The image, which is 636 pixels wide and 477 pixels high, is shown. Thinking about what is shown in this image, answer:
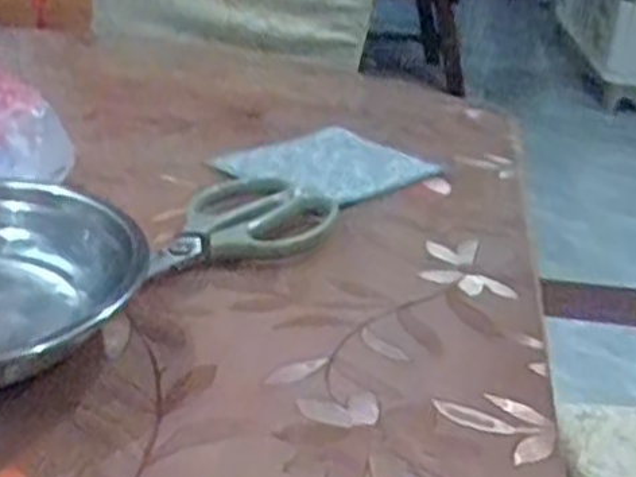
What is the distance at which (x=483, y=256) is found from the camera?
628 millimetres

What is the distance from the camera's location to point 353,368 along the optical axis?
1.586ft

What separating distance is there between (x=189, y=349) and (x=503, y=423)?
16.5cm

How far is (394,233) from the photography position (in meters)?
0.65

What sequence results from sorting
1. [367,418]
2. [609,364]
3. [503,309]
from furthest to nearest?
[609,364]
[503,309]
[367,418]

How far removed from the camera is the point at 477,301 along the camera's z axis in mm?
573

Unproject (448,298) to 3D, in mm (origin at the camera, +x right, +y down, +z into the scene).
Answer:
(81, 37, 573)

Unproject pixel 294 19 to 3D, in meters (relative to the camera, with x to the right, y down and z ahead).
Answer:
(-0.036, -0.336, 1.389)

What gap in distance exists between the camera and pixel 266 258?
590mm

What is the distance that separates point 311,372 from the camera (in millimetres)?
475

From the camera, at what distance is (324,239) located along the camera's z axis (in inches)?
24.40

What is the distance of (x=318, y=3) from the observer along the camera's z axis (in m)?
1.37

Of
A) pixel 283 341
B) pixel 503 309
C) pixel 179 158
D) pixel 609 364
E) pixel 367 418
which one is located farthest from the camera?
pixel 609 364

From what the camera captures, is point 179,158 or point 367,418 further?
point 179,158

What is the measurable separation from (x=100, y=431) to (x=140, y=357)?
0.06 m

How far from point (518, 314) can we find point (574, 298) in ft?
7.55

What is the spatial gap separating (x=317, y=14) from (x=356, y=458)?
3.507ft

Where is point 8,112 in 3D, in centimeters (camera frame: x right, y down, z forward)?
(-21.9, -8.9, 63.2)

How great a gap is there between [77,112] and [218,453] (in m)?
0.57

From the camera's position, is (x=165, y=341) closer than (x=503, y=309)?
Yes

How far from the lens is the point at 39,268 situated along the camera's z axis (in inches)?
20.26

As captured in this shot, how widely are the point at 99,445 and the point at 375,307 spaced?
0.20 meters

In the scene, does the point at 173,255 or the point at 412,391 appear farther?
the point at 173,255
